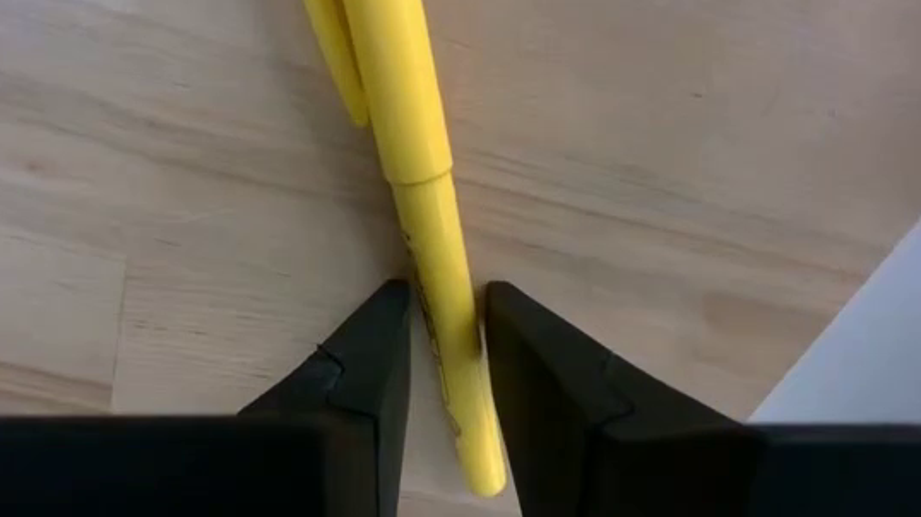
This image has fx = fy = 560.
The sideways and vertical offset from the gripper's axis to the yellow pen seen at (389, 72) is 12 millimetres left and 48 millimetres up.
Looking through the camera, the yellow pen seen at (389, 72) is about 73 millimetres away.
